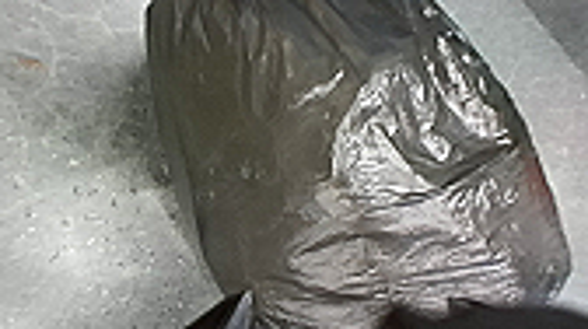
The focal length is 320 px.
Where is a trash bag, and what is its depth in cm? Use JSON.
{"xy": [264, 159], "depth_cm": 16.4}
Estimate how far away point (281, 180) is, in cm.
15.6
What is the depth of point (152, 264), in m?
0.32
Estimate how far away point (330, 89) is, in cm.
15.6
